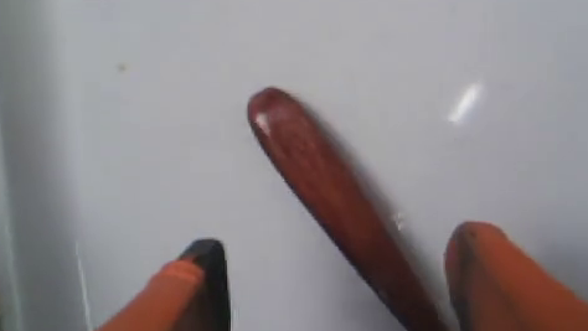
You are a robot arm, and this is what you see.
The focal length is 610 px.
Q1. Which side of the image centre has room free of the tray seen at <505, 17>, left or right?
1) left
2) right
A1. 1)

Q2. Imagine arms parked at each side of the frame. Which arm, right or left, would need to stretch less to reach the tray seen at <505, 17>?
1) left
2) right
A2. 2)

